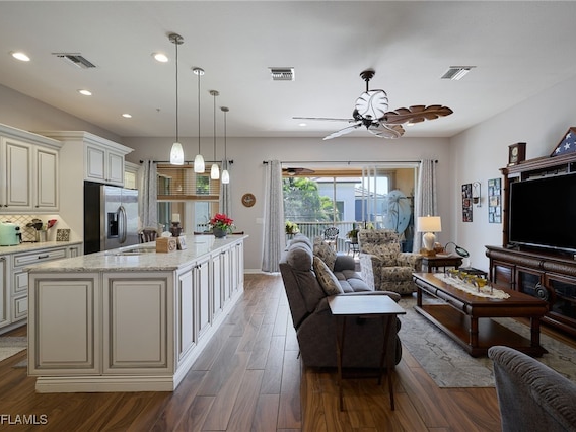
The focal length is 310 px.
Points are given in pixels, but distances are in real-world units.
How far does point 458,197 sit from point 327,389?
566 centimetres

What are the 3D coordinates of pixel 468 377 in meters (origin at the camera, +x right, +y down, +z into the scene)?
(1.41, 1.27, 2.39)

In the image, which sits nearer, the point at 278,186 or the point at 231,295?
the point at 231,295

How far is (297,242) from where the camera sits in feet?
10.7

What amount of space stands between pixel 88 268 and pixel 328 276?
180 cm

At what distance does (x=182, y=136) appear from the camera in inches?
271

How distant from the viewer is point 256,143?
22.7 ft

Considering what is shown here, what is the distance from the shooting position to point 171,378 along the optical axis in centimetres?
237

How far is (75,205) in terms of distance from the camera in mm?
4704

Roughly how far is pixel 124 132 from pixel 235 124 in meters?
2.54

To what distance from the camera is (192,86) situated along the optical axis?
13.8ft

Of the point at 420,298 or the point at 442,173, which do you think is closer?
the point at 420,298

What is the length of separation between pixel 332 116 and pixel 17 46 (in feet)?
13.3

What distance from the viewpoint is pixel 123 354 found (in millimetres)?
2378

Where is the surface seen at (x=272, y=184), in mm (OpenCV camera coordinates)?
(-330, -693, 6800)

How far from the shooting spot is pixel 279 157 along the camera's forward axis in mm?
6902

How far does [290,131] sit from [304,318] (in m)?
4.59

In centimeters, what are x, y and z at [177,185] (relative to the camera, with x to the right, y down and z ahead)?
(-243, -69, 707)

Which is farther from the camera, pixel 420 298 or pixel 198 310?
pixel 420 298

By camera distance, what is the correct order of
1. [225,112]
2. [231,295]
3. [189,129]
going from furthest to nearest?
[189,129] > [225,112] > [231,295]

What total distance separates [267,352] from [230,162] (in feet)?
15.5

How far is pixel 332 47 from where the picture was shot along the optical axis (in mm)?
3130

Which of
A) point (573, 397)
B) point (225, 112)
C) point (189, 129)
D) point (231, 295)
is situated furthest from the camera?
point (189, 129)
